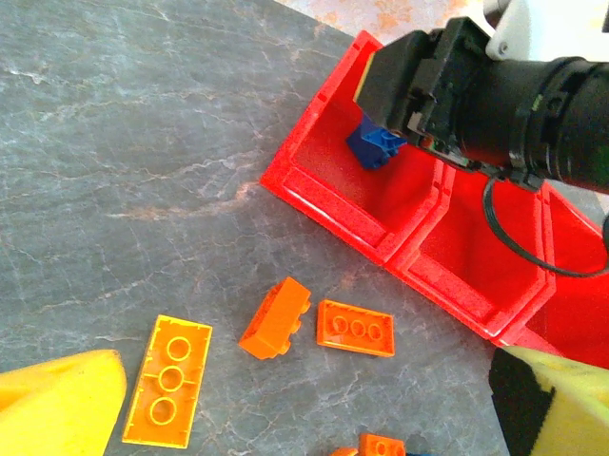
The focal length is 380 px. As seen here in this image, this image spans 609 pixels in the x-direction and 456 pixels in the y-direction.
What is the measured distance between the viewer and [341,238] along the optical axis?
32.9 centimetres

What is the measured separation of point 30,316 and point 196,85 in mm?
221

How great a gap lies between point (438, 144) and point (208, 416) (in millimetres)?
211

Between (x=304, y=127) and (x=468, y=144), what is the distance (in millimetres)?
111

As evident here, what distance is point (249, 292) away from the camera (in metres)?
0.268

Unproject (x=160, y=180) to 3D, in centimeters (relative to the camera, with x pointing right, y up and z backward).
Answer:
(-10.2, 3.6, -27.2)

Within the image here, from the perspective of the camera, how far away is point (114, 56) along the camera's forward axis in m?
0.299

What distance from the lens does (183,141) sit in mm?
295

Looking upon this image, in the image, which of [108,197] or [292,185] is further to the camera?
[292,185]

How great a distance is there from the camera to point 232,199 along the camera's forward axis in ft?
0.963

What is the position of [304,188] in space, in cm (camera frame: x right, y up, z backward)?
(0.3, 3.0, -28.2)

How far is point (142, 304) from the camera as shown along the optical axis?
230 mm

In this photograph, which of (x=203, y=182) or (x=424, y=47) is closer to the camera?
(x=424, y=47)

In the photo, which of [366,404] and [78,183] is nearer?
[78,183]

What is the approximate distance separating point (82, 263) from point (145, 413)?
0.097 m

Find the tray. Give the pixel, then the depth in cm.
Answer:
(324, 189), 28.4 cm

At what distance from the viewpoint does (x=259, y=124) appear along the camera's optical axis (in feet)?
1.121

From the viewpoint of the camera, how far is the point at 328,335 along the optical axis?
0.273 m
